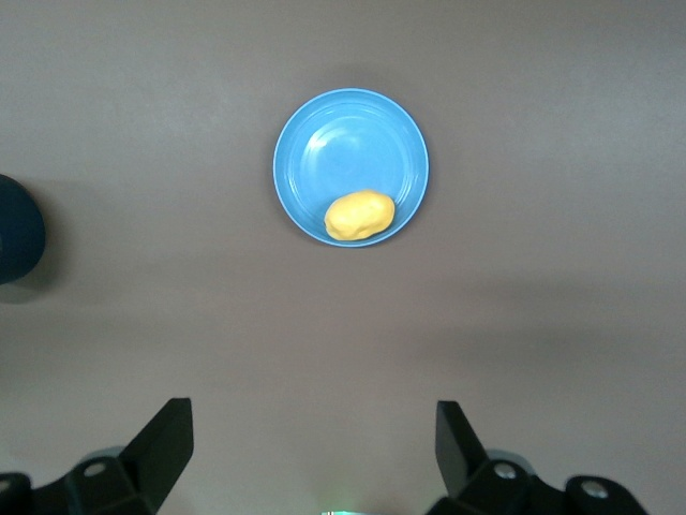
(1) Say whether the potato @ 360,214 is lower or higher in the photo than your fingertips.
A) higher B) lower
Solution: A
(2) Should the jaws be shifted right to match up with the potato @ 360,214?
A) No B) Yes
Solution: B
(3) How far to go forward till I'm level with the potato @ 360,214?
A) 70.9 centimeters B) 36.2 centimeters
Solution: B
